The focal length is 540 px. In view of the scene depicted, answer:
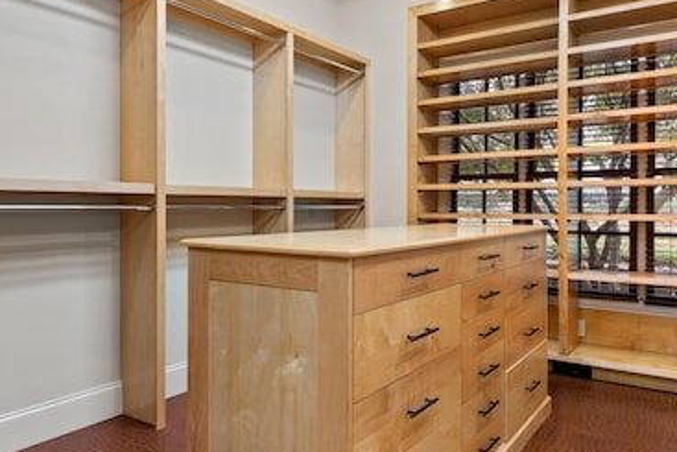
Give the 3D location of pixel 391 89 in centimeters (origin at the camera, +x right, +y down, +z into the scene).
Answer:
(42, -107, 420)

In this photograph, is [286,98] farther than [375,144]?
No

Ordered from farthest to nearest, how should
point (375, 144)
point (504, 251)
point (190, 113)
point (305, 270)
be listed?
point (375, 144) → point (190, 113) → point (504, 251) → point (305, 270)

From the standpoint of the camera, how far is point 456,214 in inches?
159

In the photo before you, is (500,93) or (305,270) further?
(500,93)

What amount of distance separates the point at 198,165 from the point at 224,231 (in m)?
0.46

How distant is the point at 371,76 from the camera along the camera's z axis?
169 inches

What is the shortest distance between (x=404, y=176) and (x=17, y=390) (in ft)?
9.24

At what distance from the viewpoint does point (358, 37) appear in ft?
14.5

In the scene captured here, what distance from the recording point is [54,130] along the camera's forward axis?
8.50 feet

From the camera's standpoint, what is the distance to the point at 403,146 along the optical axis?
4150 mm

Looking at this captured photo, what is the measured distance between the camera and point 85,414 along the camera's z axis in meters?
2.71

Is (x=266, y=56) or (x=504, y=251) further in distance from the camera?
(x=266, y=56)

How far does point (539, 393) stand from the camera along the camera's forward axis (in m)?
2.67

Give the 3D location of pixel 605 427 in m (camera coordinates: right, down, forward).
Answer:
(1.34, 1.00, 2.65)

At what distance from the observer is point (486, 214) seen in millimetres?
3969

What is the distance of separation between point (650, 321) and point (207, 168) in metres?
3.02

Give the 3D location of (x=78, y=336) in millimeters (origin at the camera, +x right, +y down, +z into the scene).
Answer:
(-1288, 549, 2706)

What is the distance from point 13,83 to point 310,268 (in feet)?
6.21

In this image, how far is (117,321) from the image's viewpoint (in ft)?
9.39

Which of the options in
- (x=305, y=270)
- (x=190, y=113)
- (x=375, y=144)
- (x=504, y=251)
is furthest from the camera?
(x=375, y=144)

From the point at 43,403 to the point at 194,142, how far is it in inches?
63.0

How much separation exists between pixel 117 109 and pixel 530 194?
2.78 metres
